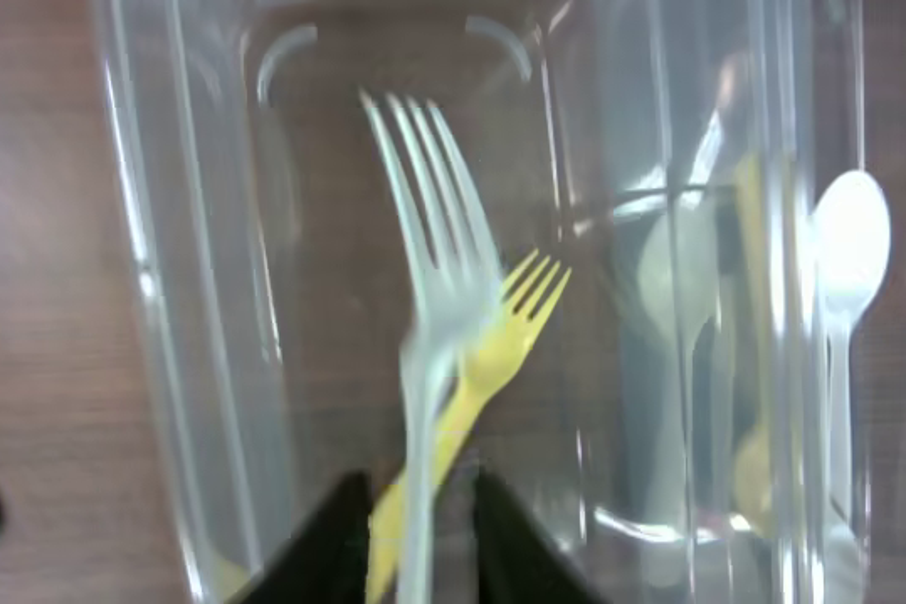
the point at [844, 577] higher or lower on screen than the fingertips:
lower
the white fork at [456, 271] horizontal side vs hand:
right
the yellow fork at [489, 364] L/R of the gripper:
right
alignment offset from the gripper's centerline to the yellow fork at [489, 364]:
right by 24 millimeters, then down by 37 millimeters
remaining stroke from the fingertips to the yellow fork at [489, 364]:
103 millimeters
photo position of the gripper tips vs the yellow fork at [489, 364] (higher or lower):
lower
